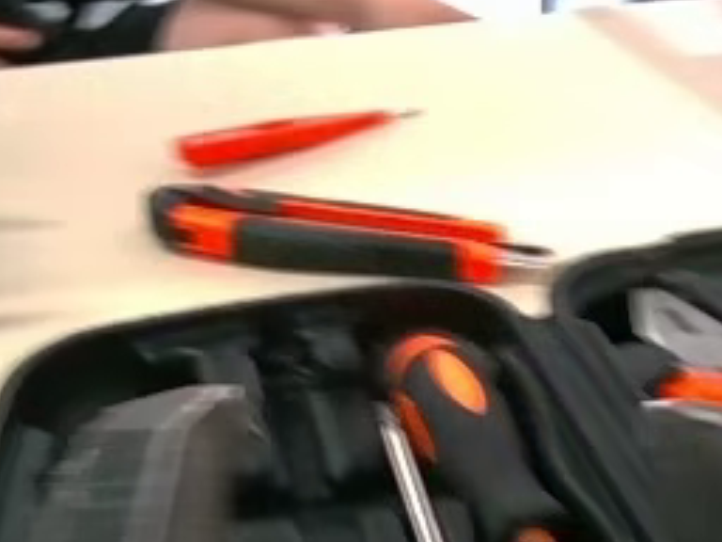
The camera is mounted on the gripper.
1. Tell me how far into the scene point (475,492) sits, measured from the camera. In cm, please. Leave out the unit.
24.7
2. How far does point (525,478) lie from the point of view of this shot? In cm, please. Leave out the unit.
24.8
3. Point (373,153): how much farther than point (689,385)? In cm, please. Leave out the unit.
23.0
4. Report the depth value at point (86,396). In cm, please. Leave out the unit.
30.3
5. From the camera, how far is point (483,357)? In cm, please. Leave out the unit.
30.5
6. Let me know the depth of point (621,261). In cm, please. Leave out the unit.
33.6
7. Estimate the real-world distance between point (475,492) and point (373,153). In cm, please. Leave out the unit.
27.6
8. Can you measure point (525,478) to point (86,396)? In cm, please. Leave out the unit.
12.5
